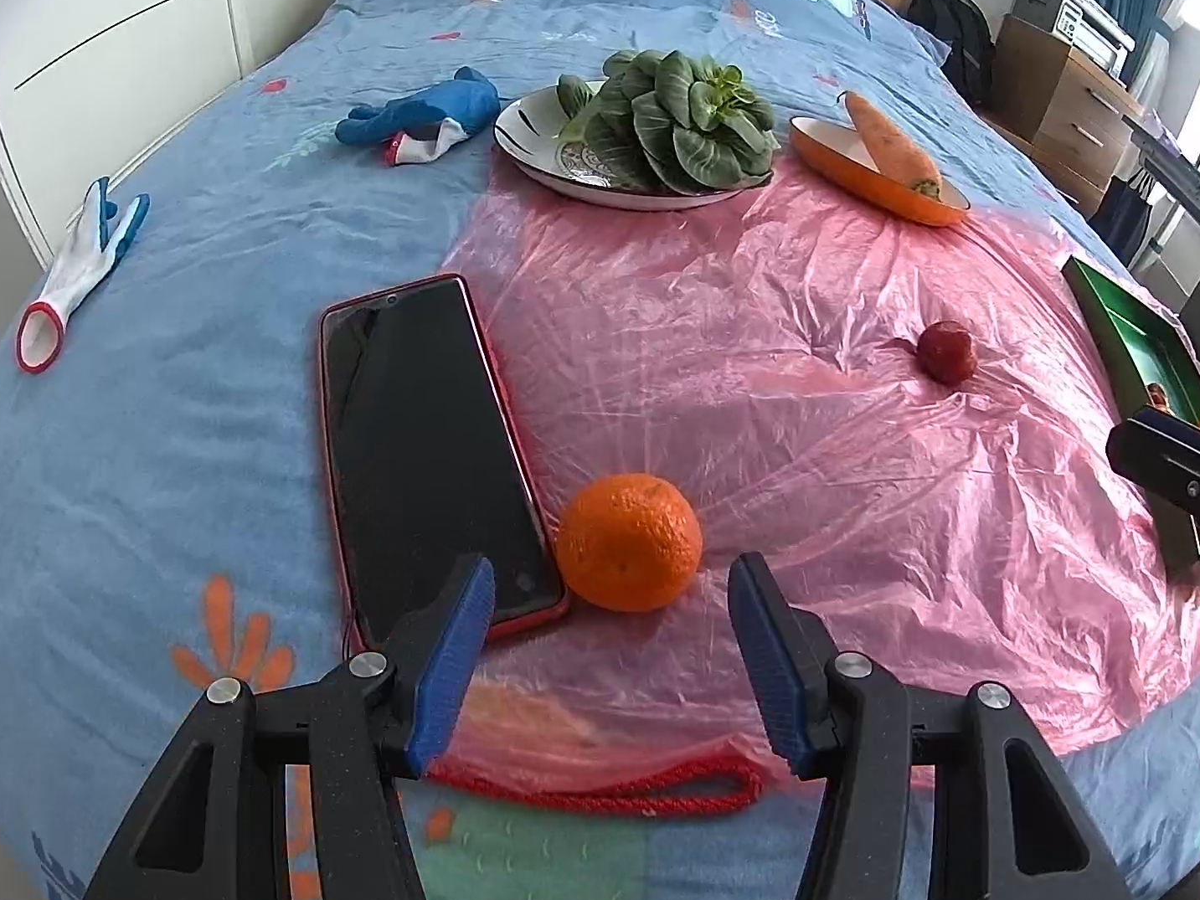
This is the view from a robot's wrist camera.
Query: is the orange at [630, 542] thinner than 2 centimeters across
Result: No.
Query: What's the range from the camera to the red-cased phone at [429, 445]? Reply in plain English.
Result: Seen from the camera, the red-cased phone at [429, 445] lies at a depth of 18.3 centimeters.
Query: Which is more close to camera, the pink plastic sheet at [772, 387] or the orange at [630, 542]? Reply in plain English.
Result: The pink plastic sheet at [772, 387] and the orange at [630, 542] differ in depth, and the closer of them is the orange.
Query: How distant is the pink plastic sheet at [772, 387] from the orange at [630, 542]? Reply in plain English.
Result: The distance of the orange at [630, 542] from the pink plastic sheet at [772, 387] is about 10.0 centimeters.
